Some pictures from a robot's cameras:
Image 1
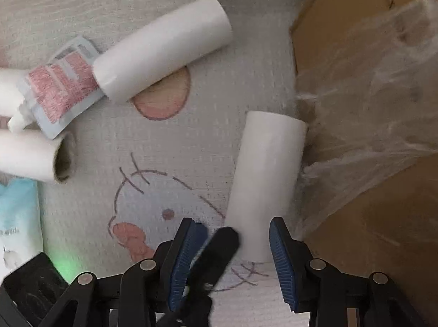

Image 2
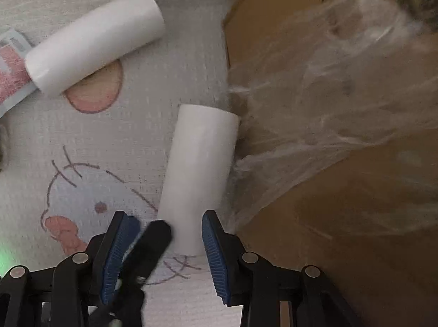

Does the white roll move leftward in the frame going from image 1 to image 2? yes
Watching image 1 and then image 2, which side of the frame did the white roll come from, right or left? right
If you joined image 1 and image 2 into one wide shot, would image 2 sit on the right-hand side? yes
